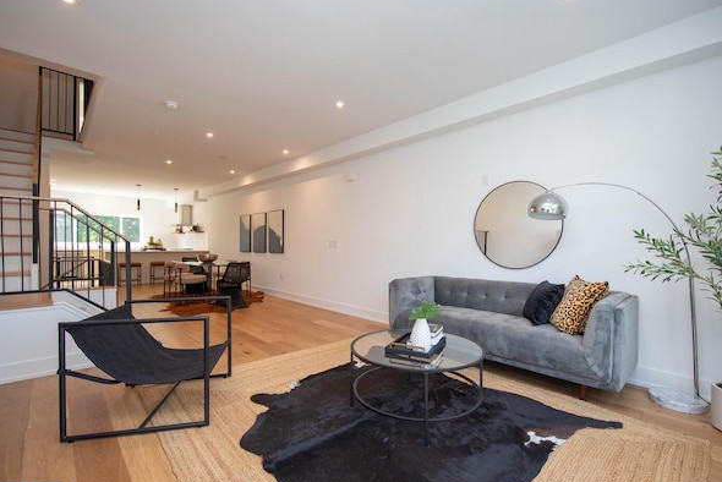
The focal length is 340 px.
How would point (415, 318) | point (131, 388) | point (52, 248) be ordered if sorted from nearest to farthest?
point (415, 318) → point (131, 388) → point (52, 248)

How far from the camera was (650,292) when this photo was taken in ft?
9.07

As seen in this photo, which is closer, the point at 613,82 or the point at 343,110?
the point at 613,82

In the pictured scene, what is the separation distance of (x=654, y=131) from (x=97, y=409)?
4.77 meters

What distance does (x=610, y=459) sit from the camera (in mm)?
1762

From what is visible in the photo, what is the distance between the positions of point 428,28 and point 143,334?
126 inches

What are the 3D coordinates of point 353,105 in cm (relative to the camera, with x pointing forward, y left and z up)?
(408, 9, 160)

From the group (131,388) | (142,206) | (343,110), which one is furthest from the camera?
(142,206)

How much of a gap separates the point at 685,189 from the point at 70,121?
838 centimetres

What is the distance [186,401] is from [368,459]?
1.49 metres

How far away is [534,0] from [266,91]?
2.63 metres

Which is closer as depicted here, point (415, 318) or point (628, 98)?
point (415, 318)

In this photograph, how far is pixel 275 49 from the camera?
9.73 feet

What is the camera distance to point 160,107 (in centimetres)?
425

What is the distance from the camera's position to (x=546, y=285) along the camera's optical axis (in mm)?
3075

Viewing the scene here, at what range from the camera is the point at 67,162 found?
6.88 m

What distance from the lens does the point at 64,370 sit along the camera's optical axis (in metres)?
1.96

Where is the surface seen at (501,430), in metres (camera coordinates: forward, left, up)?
(2.05, -0.87, -1.17)

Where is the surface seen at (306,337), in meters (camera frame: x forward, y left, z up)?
(4.18, 0.66, -1.19)

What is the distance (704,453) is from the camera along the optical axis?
1.81 meters

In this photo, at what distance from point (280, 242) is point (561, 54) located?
5.77m

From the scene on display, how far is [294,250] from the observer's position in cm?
690
